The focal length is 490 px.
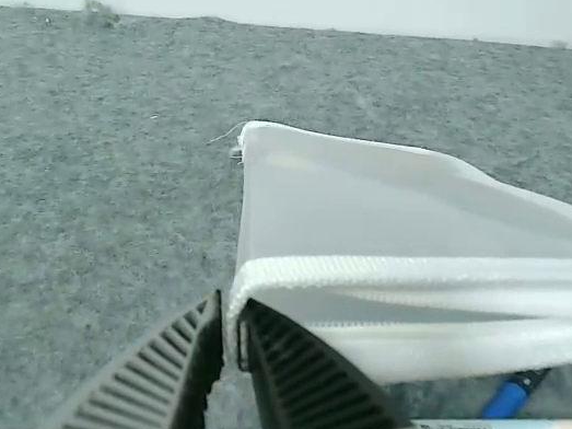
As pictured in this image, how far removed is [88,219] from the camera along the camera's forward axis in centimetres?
29.9

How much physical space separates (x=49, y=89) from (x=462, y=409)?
0.35 metres

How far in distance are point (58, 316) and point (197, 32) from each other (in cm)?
27.4

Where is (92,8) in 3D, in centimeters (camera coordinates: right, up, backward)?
(-17.7, 18.8, -45.4)

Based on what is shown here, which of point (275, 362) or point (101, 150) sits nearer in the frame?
point (275, 362)

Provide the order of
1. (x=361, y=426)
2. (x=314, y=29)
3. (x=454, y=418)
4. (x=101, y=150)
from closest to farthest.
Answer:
(x=361, y=426) → (x=454, y=418) → (x=101, y=150) → (x=314, y=29)

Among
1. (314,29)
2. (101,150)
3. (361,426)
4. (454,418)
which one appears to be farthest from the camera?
(314,29)

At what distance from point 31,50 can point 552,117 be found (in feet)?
1.35

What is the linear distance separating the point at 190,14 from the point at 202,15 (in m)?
0.01

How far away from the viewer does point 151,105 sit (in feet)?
1.20

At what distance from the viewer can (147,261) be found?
281 millimetres

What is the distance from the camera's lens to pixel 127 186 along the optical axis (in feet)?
1.04

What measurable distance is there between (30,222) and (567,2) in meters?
0.45

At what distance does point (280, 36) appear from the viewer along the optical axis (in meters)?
0.43

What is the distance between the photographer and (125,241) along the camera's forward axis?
0.951 ft

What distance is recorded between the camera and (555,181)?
0.33m

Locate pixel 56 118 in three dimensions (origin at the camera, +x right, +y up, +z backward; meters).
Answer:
(-0.166, 0.069, -0.355)

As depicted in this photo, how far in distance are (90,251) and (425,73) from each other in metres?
0.28

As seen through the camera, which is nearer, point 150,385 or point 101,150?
point 150,385

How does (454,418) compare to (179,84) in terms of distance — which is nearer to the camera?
(454,418)

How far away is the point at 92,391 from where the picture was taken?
90 millimetres

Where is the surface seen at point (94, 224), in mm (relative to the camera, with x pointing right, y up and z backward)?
(-116, -6, -297)

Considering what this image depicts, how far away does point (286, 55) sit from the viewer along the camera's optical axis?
1.342ft
